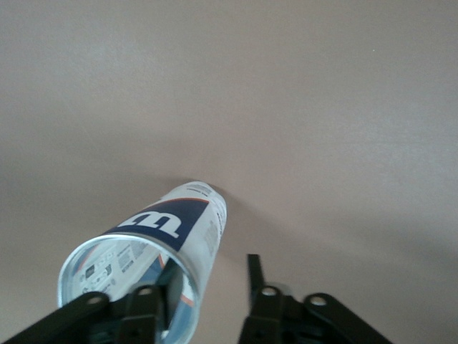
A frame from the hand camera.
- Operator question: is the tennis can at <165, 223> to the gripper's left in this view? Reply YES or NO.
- YES
